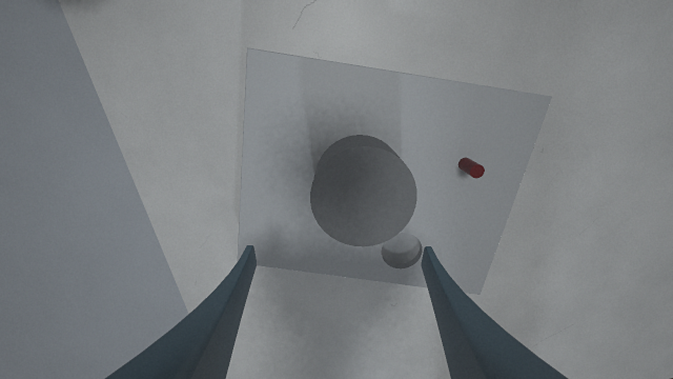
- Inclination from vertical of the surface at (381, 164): 90°
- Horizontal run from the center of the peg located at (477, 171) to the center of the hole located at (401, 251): 6 cm
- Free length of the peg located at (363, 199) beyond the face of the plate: 3 cm
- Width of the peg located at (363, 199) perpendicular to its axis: 5 cm
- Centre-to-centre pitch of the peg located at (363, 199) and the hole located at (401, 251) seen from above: 5 cm
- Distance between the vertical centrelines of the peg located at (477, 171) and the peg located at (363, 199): 6 cm
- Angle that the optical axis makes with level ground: 71°
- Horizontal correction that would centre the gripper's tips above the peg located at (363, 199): 2 cm
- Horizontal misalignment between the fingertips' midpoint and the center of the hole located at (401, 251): 5 cm
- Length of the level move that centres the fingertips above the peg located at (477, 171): 7 cm
